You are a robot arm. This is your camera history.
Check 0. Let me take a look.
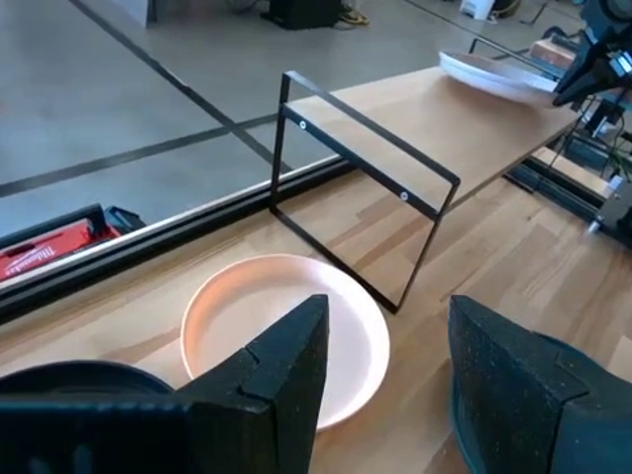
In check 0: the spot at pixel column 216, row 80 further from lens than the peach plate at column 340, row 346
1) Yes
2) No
1
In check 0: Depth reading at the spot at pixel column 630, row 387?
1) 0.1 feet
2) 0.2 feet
2
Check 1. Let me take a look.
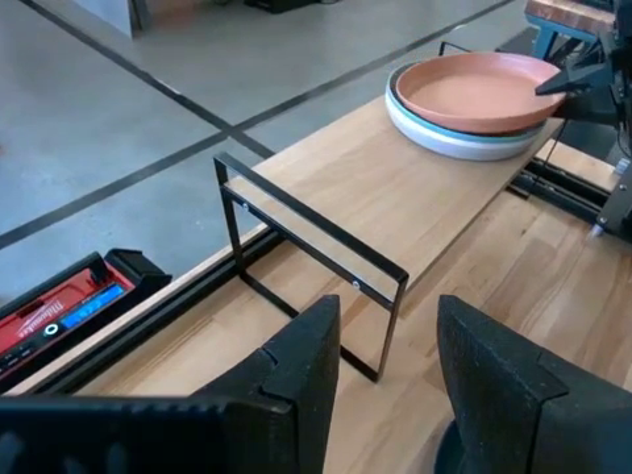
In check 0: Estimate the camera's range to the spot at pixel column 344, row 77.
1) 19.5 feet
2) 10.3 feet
2
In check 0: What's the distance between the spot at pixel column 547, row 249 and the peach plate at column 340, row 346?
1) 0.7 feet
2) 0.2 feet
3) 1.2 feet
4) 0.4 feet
3
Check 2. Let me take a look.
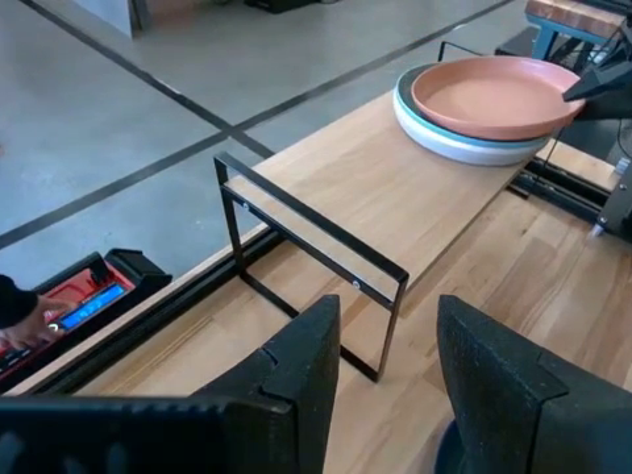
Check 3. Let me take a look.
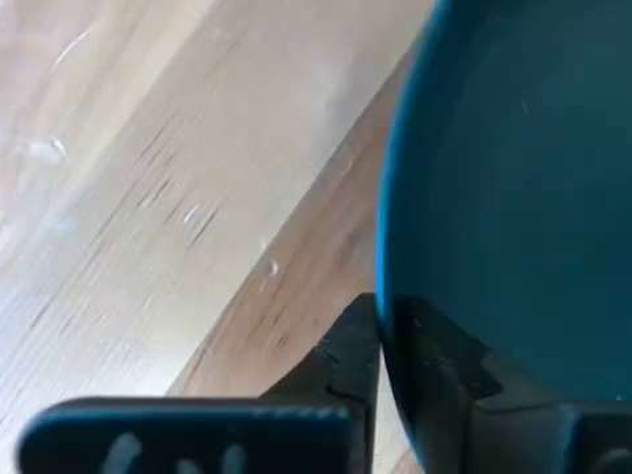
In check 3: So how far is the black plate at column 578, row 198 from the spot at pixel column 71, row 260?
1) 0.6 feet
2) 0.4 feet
2
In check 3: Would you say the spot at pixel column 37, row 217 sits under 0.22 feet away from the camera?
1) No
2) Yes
1
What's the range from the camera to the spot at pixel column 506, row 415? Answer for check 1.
0.2 feet
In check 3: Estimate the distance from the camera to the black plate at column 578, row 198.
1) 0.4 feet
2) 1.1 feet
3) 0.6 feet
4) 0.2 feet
1
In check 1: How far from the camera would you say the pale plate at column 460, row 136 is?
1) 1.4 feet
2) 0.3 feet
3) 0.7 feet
1
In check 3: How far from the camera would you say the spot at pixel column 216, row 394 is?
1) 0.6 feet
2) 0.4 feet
2
